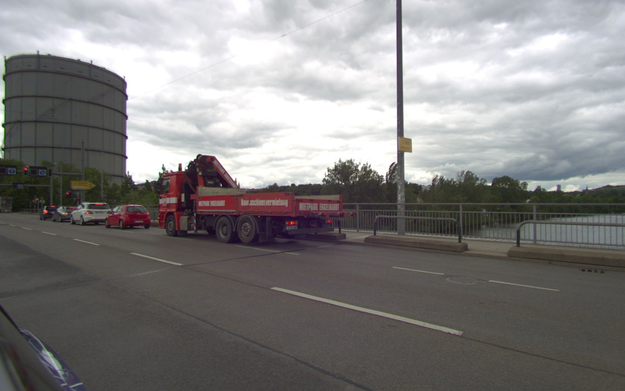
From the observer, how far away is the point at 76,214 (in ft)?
82.9

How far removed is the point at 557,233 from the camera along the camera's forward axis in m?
10.4

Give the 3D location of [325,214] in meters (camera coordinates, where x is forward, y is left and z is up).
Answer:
(9.98, -0.39, -0.55)

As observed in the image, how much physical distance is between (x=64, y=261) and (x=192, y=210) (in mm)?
5844

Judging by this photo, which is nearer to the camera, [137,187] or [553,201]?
[553,201]

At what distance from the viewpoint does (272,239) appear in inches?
449

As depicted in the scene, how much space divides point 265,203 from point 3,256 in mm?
7404

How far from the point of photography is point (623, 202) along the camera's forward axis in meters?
9.41

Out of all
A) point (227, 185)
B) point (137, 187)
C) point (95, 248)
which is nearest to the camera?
point (95, 248)

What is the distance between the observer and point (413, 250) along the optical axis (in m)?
9.92

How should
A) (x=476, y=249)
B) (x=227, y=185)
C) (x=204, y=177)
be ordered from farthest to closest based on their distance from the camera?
(x=227, y=185), (x=204, y=177), (x=476, y=249)

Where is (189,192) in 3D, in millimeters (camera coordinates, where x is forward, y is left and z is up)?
(14819, 5623, 136)

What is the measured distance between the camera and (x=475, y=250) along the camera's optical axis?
9.33 metres

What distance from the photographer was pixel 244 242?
39.6 feet

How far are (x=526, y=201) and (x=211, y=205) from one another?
36.5ft

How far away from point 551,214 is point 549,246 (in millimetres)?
1192

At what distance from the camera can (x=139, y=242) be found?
1182 centimetres

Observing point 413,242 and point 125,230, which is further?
point 125,230

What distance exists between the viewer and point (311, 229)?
1079cm

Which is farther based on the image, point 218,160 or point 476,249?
point 218,160

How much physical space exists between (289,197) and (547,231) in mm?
8315

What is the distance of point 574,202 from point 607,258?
3321 mm

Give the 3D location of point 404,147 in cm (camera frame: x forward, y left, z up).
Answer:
(1435, -405, 205)
